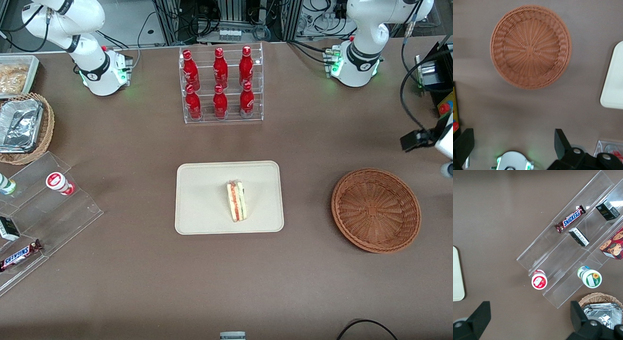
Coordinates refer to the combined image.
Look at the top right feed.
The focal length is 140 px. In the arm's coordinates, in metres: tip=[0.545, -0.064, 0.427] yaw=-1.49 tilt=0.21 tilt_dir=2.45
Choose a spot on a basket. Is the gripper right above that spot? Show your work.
Basket: at (531, 46)
Spot straight below the gripper: (536, 67)
Offset right in the picture ≈ -0.023 m
Offset up in the picture ≈ 0.084 m
Picture right, in the arm's axes = (cos(yaw), sin(yaw)) = (cos(-1.49), sin(-1.49)) = (0.081, -0.997)
Picture up, in the arm's axes = (-sin(yaw), cos(yaw)) = (0.997, 0.081)
Move = offset right * picture right + offset up * picture up = -0.023 * (0.081, -0.997) + 0.084 * (0.997, 0.081) = (0.082, 0.030) m
Target = tip + move = (0.545, -0.064) + (0.082, 0.030) = (0.627, -0.034) m
Distance to move = sqrt(0.082^2 + 0.030^2) = 0.087 m
Lined up (within 0.02 m)? 0.087 >= 0.02, so no
